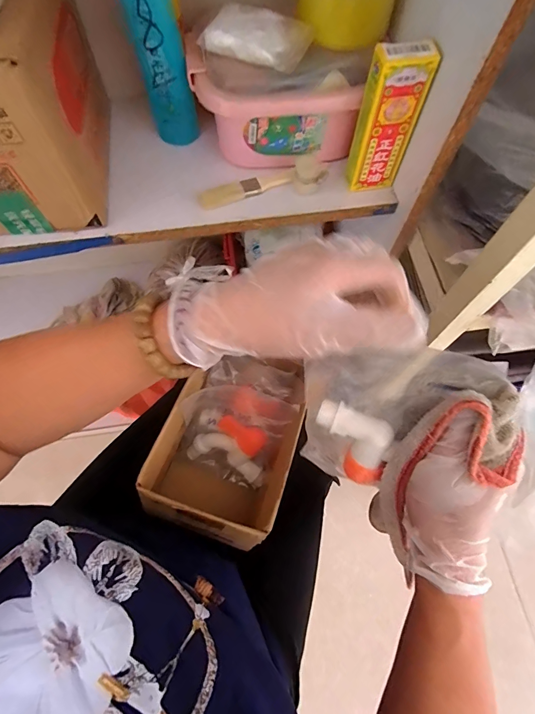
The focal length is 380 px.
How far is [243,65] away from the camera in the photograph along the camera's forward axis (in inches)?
13.98

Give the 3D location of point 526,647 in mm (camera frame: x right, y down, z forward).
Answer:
(593, 664, 868)

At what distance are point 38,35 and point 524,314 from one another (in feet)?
1.57

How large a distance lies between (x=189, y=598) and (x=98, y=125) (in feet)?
1.45

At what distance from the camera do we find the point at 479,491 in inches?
8.53

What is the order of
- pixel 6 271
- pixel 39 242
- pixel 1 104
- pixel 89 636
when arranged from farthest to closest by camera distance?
pixel 6 271, pixel 39 242, pixel 1 104, pixel 89 636

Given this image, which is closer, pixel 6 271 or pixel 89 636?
pixel 89 636

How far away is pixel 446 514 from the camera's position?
225 mm

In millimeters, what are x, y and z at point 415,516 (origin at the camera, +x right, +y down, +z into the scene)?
(95, 102, 243)

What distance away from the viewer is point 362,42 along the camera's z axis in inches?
14.50

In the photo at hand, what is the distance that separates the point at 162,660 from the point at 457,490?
186mm

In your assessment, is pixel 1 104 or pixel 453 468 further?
pixel 1 104

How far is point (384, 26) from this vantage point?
1.192 ft

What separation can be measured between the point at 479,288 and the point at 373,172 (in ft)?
0.57

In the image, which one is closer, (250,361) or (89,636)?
(89,636)

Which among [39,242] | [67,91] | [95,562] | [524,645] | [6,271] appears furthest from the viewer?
[524,645]

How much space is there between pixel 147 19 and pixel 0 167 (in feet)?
0.62

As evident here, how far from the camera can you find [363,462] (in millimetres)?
273

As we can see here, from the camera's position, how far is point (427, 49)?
31.6cm

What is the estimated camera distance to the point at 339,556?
3.071 ft

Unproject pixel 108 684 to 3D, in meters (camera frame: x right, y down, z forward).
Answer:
(-0.078, 0.161, 0.186)

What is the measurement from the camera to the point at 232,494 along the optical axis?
452 mm

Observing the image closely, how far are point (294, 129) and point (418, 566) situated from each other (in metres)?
0.41
